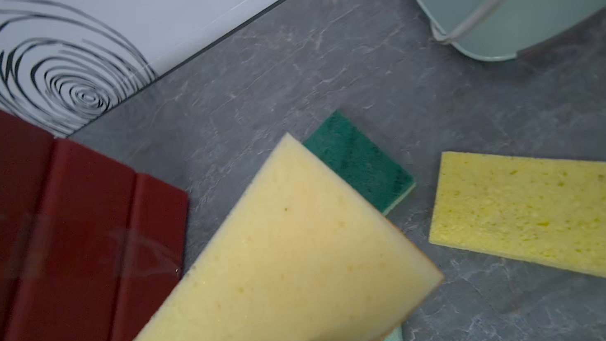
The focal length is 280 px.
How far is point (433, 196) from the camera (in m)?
0.253
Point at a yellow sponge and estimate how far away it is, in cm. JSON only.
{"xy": [541, 210], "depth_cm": 20.6}
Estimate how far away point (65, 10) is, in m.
0.417
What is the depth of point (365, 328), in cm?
8.8
